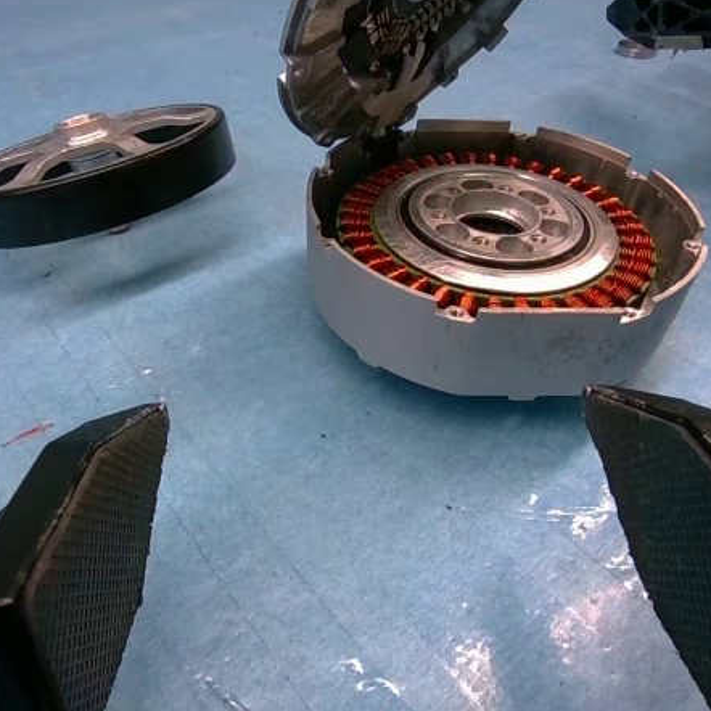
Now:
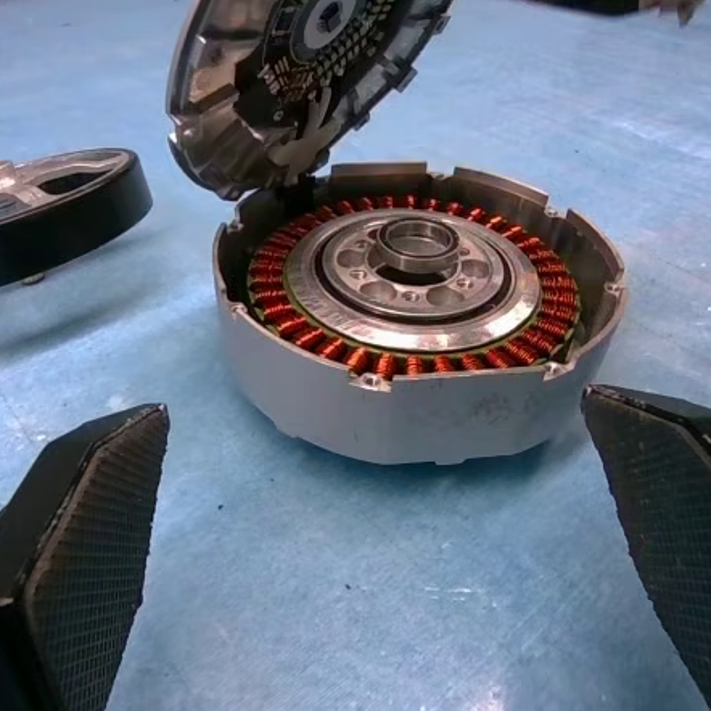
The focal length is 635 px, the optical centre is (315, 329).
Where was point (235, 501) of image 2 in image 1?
[337, 430]
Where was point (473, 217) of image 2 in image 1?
[553, 176]
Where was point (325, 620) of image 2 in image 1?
[431, 534]
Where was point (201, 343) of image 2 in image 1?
[288, 289]
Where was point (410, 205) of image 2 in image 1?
[492, 161]
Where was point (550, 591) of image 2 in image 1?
hidden
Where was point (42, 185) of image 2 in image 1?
[138, 135]
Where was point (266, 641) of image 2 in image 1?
[378, 551]
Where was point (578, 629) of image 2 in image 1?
hidden
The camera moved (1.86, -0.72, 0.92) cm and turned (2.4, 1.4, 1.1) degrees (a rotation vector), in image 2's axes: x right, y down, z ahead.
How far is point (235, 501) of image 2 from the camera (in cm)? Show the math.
Same point in image 1: (337, 430)
Lens distortion: small
Without the rotation = (337, 430) rotated by (-2.4, -1.4, -1.1) degrees = (324, 457)
Parallax in x = 324 - 235 = 89 px
Pixels from centre = 324 - 315 = 9 px
Depth = (focal length × move right - pixels from centre × move ahead) / parallax = (635 × 1.86 - 9 × 0.92) / 89 = (1181.1 - 8.28) / 89 = 1172.82 / 89 = 13.2 cm
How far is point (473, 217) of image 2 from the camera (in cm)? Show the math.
Same point in image 1: (553, 176)
Lens distortion: small
Without the rotation = (553, 176) rotated by (-2.4, -1.4, -1.1) degrees = (531, 201)
Parallax in x = 531 - 473 = 58 px
Pixels from centre = 531 - 315 = 216 px
Depth = (focal length × move right - pixels from centre × move ahead) / parallax = (635 × 1.86 - 216 × 0.92) / 58 = (1181.1 - 198.72) / 58 = 982.38 / 58 = 16.9 cm
